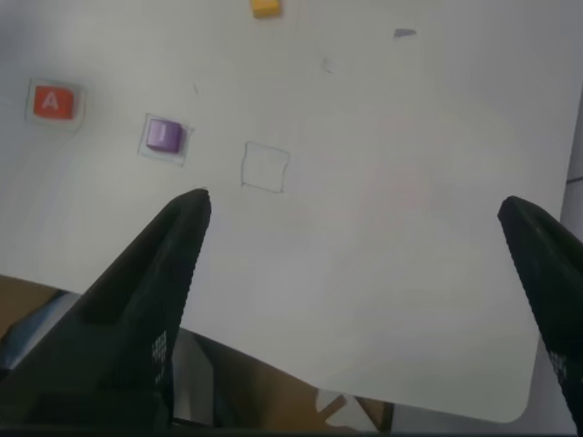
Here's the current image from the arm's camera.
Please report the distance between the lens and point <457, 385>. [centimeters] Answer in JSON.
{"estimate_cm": 43.4}

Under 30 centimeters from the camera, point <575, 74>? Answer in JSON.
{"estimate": false}

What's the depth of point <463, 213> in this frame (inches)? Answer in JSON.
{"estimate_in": 17.8}

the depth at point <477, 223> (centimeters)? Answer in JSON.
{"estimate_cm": 45.1}

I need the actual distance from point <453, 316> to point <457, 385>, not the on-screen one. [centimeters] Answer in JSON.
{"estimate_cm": 7.9}

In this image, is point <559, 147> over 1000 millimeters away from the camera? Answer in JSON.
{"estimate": false}

